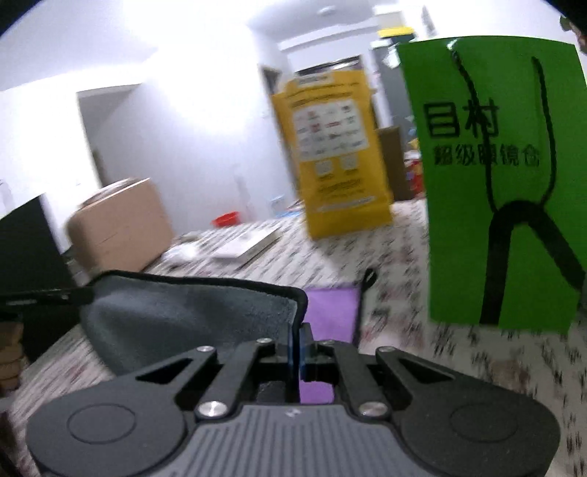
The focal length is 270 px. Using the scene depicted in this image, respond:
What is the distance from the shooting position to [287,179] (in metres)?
3.52

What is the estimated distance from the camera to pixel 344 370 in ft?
0.24

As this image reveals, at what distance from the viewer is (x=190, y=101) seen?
2.58m

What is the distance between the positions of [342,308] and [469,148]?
0.22 metres

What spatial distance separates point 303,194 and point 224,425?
478mm

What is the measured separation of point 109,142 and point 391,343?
14.697 feet

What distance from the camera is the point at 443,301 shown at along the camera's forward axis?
0.24 meters

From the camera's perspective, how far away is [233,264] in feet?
1.74

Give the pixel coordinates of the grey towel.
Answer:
(183, 315)

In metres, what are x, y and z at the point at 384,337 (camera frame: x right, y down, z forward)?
(0.092, 0.076, 0.266)

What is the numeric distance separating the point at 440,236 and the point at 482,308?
8.7 cm

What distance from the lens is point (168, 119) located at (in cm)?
274.7

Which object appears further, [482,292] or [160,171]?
[160,171]

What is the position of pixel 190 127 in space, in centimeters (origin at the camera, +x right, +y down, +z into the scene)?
(-121.4, -158.5, 273.0)

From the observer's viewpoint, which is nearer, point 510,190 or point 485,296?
point 510,190

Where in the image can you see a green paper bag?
(502, 175)

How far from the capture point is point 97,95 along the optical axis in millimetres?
2269

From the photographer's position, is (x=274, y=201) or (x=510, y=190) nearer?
(x=510, y=190)

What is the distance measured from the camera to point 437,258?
0.23 metres
